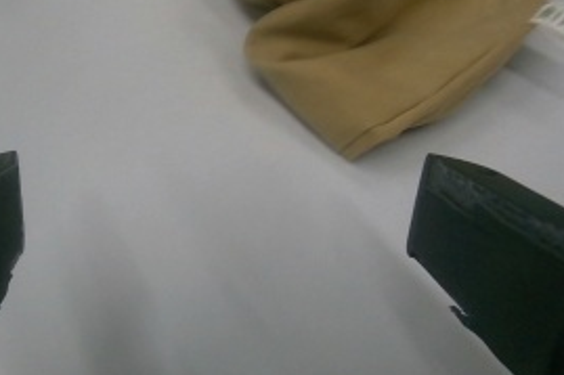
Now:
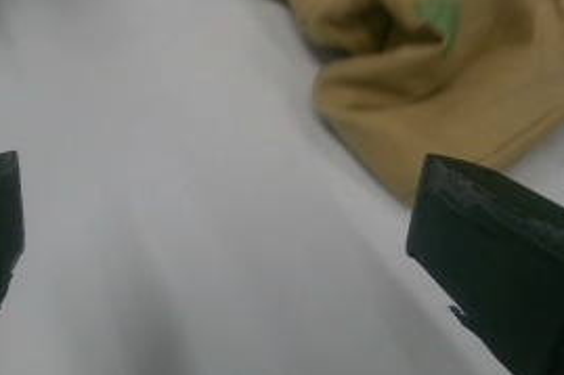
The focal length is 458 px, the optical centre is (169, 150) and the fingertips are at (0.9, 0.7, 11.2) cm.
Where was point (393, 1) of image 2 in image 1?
out of view
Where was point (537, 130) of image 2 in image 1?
[479, 67]
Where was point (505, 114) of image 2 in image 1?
[445, 53]
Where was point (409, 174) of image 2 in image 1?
[349, 124]
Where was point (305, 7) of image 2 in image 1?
out of view
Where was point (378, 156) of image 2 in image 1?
[314, 106]
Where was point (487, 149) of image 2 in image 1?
[429, 89]
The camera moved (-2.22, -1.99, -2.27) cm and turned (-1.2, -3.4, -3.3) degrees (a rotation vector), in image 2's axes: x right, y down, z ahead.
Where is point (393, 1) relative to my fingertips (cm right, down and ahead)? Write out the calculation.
Same point in image 1: out of view, so can't triangulate
Estimated depth ≈ 19.3 cm
Right of the camera = (x - centre x) × depth / focal length = (393 - 169) × 19.3 / 458 = 9.4 cm
Down from the camera = (y - centre y) × depth / focal length = (1 - 150) × 19.3 / 458 = -6.3 cm
Offset = (right, down, depth) - fingertips = (9.4, -6.3, 19.3) - (0.9, 0.7, 11.2) = (8.5, -7.0, 8.1) cm
Would closing now pinch that exact spot? no
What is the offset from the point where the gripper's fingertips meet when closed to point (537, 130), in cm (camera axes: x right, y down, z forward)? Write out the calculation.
Same point in image 1: (479, 67)
Lens distortion: small
Without the rotation = (479, 67) rotated by (1.2, 3.4, 3.3) degrees = (526, 73)
Disparity in y = 73 - 130 = -57 px
Pixels from centre = 73 - 150 = -77 px
Depth = (focal length × move down - pixels from centre × move ahead) / disparity = (458 × (-1.99) - (-77) × (-2.27)) / (-57) = (-911.42 - 174.79) / (-57) = -1086.21 / (-57) = 19.1 cm
Right of the camera ≈ 15.6 cm
Down from the camera ≈ -0.8 cm
Offset = (right, down, depth) - fingertips = (15.6, -0.8, 19.1) - (0.9, 0.7, 11.2) = (14.7, -1.5, 7.9) cm
Would closing now pinch that exact spot? no
